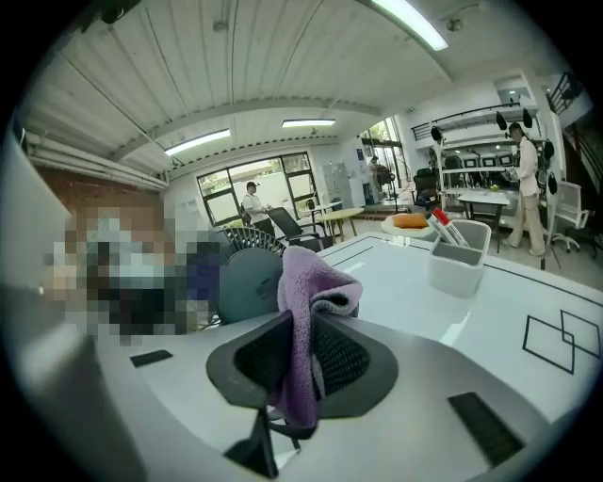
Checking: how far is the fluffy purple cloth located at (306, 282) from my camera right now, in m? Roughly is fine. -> 0.10 m
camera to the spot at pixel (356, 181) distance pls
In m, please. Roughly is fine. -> 4.48 m
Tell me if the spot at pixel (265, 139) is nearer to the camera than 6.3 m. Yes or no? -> Yes
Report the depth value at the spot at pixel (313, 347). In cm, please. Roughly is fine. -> 9 cm
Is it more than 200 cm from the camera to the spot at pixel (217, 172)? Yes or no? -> Yes
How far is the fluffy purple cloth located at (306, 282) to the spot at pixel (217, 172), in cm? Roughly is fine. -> 482 cm
